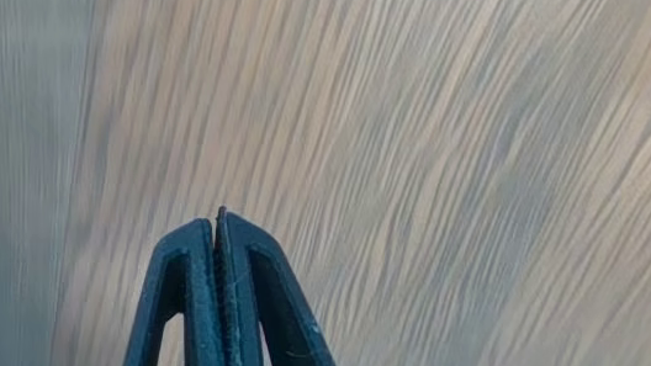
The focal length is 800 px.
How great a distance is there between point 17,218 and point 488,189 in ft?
0.791

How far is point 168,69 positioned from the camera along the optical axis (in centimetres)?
38.0

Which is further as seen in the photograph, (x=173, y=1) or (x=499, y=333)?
(x=499, y=333)

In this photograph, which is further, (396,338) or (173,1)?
(396,338)

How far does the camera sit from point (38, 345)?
1.425ft

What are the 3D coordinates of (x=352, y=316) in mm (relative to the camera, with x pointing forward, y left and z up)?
(448, -13, -74)

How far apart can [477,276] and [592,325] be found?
73mm

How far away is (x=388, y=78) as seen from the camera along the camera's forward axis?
1.296 feet

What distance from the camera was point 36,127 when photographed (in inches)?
15.05

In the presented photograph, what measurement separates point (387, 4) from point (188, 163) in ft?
0.388

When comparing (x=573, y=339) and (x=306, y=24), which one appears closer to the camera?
(x=306, y=24)

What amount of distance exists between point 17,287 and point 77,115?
0.357 ft

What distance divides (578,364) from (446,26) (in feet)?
0.700

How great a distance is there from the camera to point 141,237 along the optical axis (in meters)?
0.414

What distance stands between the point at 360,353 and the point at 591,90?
0.177 meters

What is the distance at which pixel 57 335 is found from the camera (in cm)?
43.3

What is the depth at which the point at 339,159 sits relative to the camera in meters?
0.408

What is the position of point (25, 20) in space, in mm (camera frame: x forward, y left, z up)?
(361, 139, 77)

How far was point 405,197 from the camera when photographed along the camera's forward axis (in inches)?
16.60

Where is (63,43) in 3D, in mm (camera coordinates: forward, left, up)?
(368, 123, 66)

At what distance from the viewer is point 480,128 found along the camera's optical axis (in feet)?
1.347
